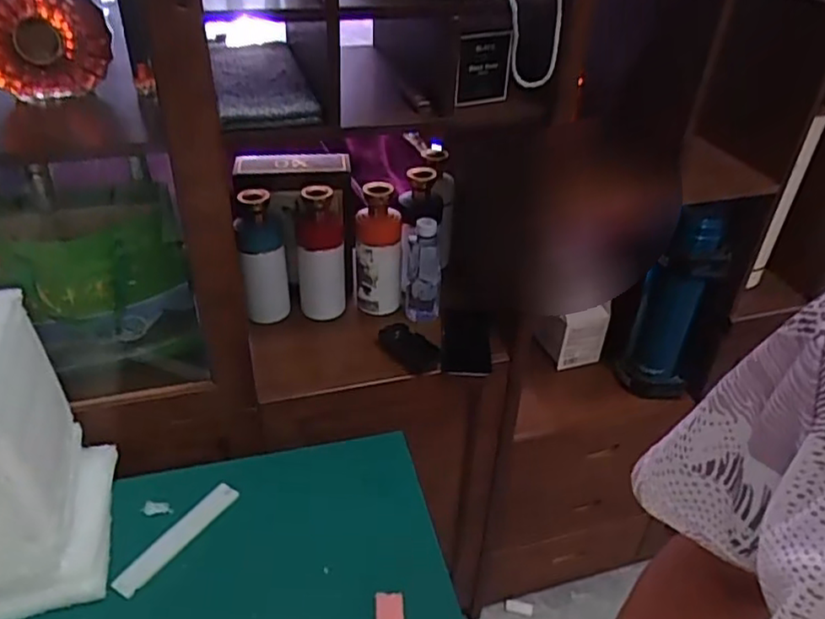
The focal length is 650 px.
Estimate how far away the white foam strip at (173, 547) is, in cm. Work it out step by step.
Endpoints: (117, 593), (230, 487)
Actual size ≈ 19.0 cm
Apparent size = √((230 − 117)² + (593 − 487)²) = 155 px
Depth = focal length × actual size / apparent size = 650 × 19.0 / 155 = 79.7 cm
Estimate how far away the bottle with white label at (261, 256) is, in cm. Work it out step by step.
Endpoints: (251, 188), (274, 324)
Actual size ≈ 22.0 cm
Apparent size = √((274 − 251)² + (324 − 188)²) = 138 px
Depth = focal length × actual size / apparent size = 650 × 22.0 / 138 = 103.6 cm
